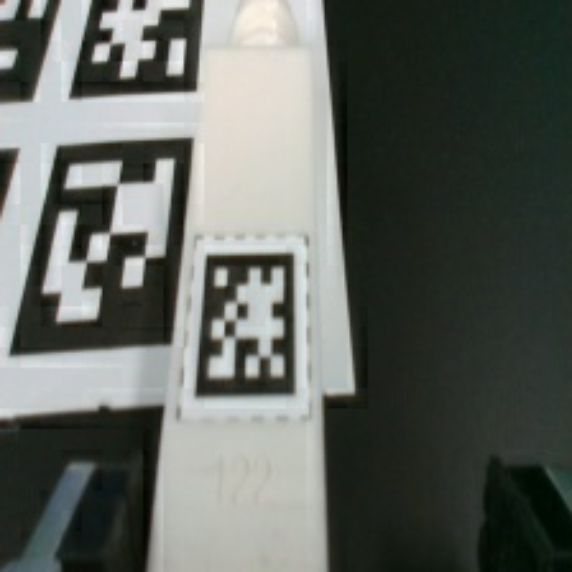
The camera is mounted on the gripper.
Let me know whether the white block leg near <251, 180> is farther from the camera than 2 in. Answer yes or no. Yes
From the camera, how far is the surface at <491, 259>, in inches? 4.9 in
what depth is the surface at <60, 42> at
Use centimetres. 16.3 cm
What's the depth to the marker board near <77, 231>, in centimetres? 13.0 cm
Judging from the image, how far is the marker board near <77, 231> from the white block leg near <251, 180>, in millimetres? 68 mm
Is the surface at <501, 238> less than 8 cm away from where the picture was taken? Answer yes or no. No
